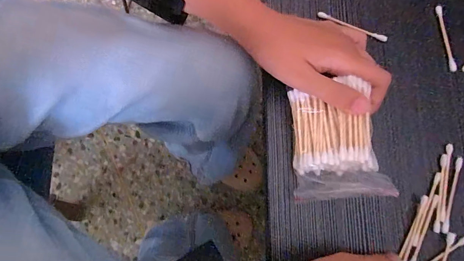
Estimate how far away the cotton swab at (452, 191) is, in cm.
26.7
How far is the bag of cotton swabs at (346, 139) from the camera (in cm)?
24.8
